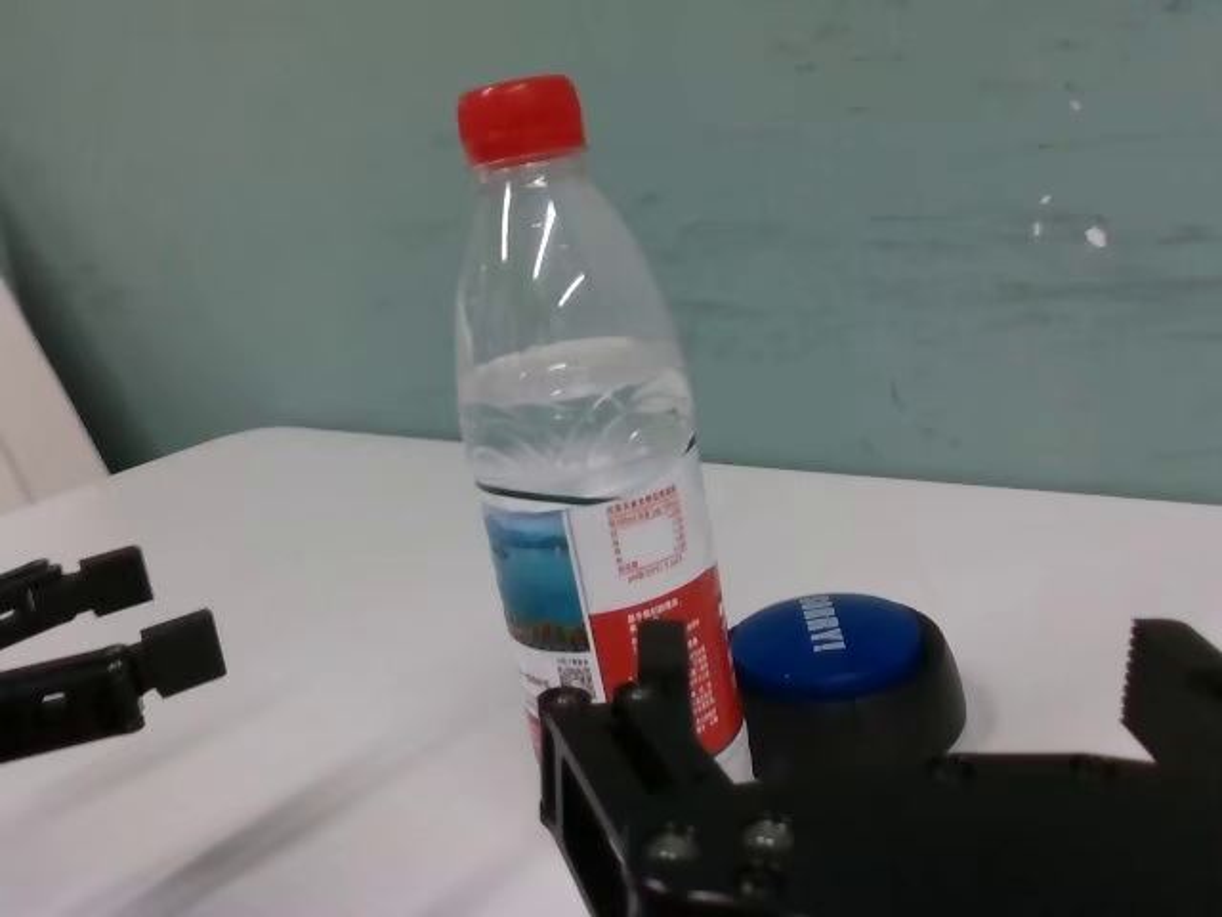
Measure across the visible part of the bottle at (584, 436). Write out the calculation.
Physical span ≈ 6.1 cm
Edge pixels: (469, 455), (691, 419)
Span in pixels = √((691 − 469)² + (455 − 419)²) = 225 px
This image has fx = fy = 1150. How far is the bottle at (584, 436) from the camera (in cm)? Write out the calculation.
Distance = focal length × physical span / span in pixels = 1150 × 6.1 / 225 = 31.2 cm
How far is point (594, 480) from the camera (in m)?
0.299
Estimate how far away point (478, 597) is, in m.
0.573
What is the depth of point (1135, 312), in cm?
52.4
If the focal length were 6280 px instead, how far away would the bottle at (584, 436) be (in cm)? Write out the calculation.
Distance = focal length × physical span / span in pixels = 6280 × 6.1 / 225 = 170.3 cm
